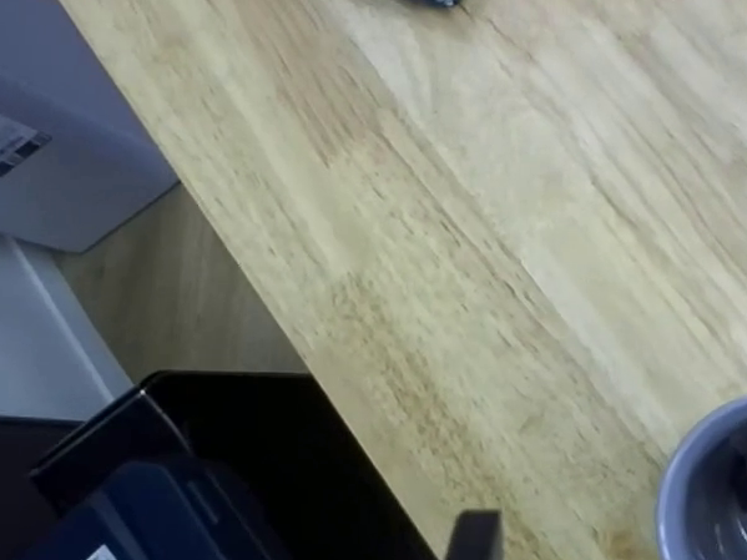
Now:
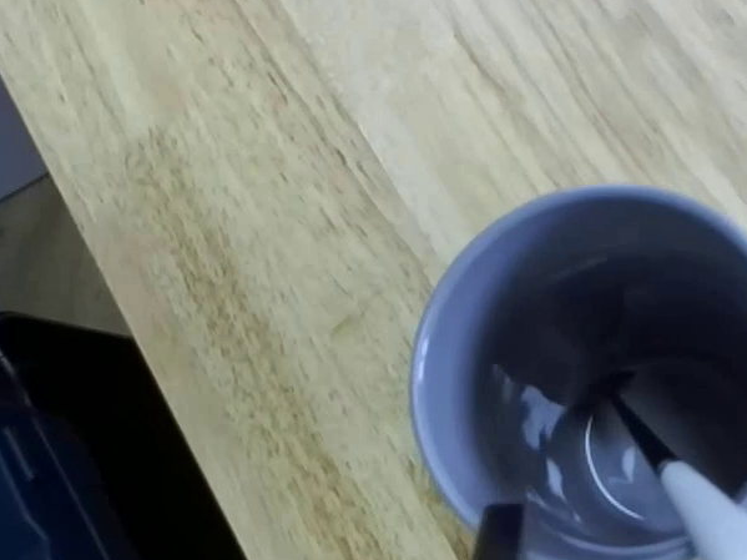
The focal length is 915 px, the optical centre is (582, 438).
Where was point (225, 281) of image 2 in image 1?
[427, 393]
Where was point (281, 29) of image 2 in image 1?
[446, 184]
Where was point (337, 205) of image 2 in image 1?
[510, 327]
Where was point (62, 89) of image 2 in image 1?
[271, 243]
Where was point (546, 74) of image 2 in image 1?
[670, 211]
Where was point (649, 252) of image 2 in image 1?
out of view
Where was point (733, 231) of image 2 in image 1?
out of view
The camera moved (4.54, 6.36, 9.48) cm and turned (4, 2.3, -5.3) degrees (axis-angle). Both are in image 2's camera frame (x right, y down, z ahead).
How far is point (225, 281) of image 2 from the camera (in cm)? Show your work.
Same point in image 1: (427, 393)
Lens distortion: small
With the camera's turn undone = (427, 393) rotated by (-4, -2.3, 5.3) degrees = (391, 441)
Shift in x = 391 − 225 = 166 px
Pixels from centre = 391 − 582 = -191 px
Depth = (focal length × move right − pixels from centre × move ahead) / shift = (915 × 4.54 − (-191) × 9.48) / 166 = (4154.1 − (-1810.68)) / 166 = 5964.78 / 166 = 35.9 cm
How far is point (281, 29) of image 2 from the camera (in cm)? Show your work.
Same point in image 1: (446, 184)
Lens distortion: small
With the camera's turn undone = (446, 184) rotated by (-4, -2.3, 5.3) degrees = (432, 237)
Shift in y = 237 − 29 = 208 px
Pixels from centre = 237 − 438 = -201 px
Depth = (focal length × move down − pixels from centre × move ahead) / shift = (915 × 6.36 − (-201) × 9.48) / 208 = (5819.4 − (-1905.48)) / 208 = 7724.88 / 208 = 37.1 cm
